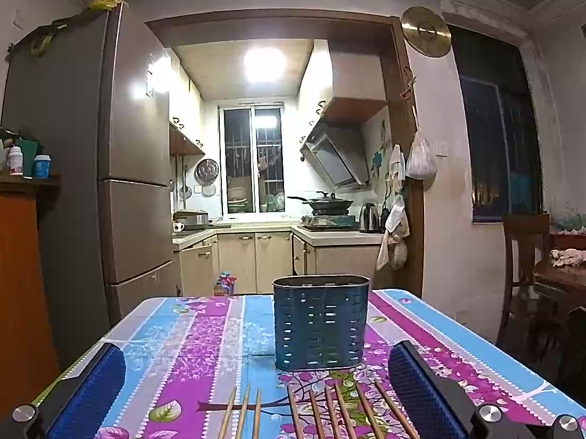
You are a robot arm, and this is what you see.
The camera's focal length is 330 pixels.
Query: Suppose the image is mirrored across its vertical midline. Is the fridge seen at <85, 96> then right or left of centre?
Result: right
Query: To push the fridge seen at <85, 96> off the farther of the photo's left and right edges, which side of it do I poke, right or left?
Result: left
